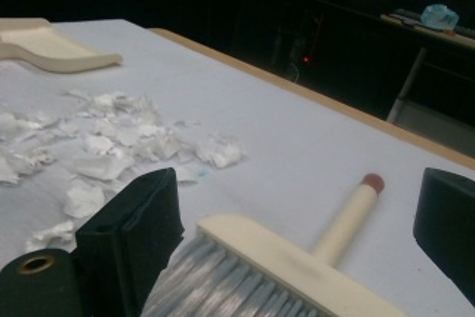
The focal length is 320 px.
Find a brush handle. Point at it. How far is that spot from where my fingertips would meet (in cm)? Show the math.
Where the fingertips would meet: at (297, 196), depth ≈ 11.2 cm
Brush handle: at (333, 240), depth ≈ 25.7 cm
Forward = object depth − fingertip depth = 25.7 − 11.2 = 14.5 cm
Right of the fingertips ≈ 4.1 cm
Down from the fingertips ≈ 4.4 cm
Distance = √(forward² + right² + down²) = √(14.5² + 4.1² + 4.4²) = 15.7 cm
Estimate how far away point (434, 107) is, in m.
1.562
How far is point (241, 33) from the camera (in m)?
1.541
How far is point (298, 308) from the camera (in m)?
0.201
